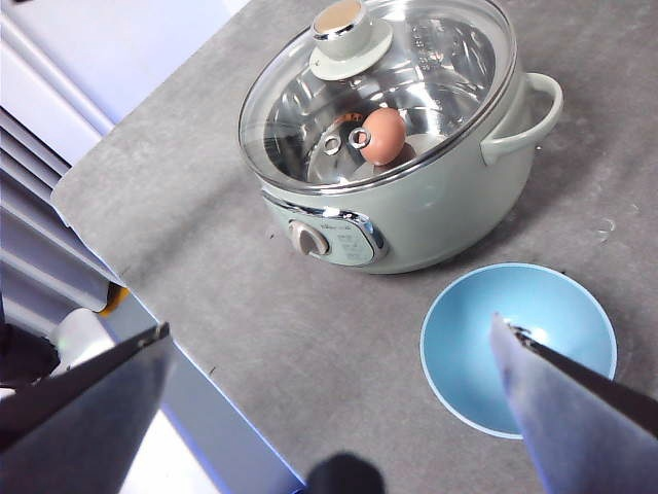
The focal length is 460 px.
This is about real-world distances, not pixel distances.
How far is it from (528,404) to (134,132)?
814mm

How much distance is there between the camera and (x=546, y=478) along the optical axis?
107mm

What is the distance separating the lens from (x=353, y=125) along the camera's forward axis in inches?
19.43

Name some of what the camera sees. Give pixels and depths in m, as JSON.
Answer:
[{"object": "egg", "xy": [382, 136], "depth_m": 0.414}]

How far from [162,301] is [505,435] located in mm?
395

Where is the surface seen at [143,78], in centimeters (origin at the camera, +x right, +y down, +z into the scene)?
(-56.8, -48.9, 136.6)

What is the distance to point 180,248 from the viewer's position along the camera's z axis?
1.884ft

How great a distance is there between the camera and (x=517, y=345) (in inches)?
4.62

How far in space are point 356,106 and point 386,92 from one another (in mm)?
34

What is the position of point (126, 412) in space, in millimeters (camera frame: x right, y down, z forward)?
(-47, 37, 103)

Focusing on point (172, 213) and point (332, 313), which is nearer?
point (332, 313)

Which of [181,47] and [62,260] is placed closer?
[181,47]

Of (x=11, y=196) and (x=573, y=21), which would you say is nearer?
(x=573, y=21)

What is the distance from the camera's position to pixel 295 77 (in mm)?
451

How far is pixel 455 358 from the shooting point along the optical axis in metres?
0.347

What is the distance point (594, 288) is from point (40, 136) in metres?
1.452

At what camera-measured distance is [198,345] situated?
477 millimetres

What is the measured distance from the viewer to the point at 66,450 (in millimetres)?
84
